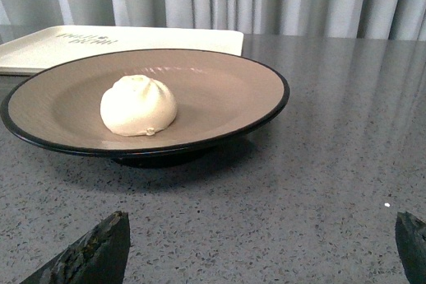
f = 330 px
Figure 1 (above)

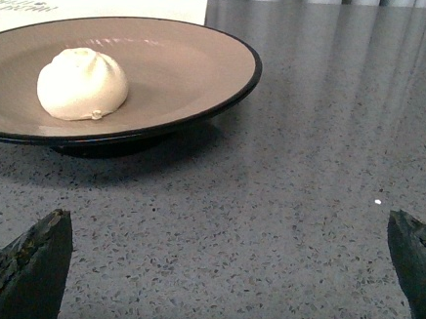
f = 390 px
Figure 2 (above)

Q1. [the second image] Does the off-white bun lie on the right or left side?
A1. left

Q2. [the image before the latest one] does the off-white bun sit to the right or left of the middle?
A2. left

